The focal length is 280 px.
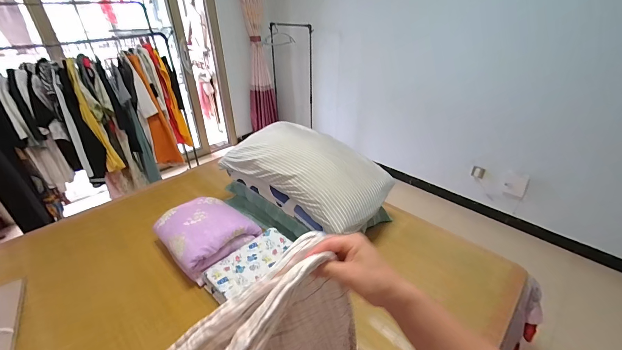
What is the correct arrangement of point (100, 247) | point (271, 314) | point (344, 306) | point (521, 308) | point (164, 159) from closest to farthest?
point (271, 314)
point (344, 306)
point (521, 308)
point (100, 247)
point (164, 159)

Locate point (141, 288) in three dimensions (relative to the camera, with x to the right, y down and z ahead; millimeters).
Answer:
(-618, 411, 1018)

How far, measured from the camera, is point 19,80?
140.9 centimetres

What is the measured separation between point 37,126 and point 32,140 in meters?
0.078

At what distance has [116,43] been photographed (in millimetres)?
1915

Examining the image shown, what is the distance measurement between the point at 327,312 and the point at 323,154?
0.842 metres

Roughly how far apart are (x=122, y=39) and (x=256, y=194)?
1.598 m

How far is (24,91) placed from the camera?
4.665 feet

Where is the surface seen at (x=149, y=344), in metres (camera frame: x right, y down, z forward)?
(-0.499, 0.522, 0.863)

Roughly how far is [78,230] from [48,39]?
1.563 meters

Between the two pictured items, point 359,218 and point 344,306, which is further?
point 359,218

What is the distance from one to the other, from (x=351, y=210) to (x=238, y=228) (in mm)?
456

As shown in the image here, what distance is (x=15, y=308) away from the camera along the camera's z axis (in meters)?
0.958

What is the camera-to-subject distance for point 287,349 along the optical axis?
38.5 centimetres

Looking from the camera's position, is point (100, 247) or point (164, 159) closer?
point (100, 247)

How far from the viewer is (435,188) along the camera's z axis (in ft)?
8.216

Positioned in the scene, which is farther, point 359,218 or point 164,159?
point 164,159

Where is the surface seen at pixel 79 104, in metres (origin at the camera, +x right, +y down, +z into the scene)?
(-1.293, -0.395, 1.565)

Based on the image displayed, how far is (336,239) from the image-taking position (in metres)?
0.369

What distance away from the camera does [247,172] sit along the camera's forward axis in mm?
1236

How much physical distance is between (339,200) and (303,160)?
230 mm

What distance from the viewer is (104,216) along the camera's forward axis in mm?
1370

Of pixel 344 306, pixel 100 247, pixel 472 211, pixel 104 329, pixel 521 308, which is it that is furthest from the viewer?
pixel 472 211
